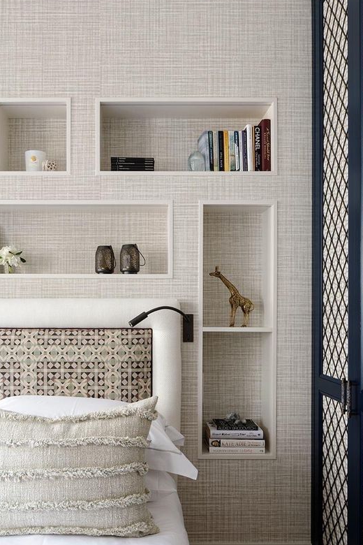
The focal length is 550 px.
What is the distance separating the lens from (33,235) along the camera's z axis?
2.59 metres

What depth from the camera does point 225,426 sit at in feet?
8.02

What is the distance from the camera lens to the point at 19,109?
2504 mm

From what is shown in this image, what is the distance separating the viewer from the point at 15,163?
2.60 meters

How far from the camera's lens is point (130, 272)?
244 cm

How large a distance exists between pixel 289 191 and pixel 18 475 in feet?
5.35

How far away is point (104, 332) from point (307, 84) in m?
1.43

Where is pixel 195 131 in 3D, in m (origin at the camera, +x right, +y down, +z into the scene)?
(0.06, -0.68, 2.67)

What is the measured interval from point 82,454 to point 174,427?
743 millimetres

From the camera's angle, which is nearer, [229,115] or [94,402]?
[94,402]

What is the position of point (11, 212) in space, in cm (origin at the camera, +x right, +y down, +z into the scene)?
(-80, -28, 258)

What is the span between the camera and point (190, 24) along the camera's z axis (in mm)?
2501

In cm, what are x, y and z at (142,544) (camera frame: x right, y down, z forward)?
(-11, 78, 152)

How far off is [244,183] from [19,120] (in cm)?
111

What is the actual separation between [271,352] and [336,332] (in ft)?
1.23

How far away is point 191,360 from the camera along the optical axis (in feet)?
7.95

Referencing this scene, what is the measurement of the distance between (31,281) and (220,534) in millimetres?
1404

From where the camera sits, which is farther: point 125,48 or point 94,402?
point 125,48

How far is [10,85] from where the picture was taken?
8.05 ft

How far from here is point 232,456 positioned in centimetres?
239

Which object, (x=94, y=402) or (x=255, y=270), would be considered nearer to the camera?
(x=94, y=402)
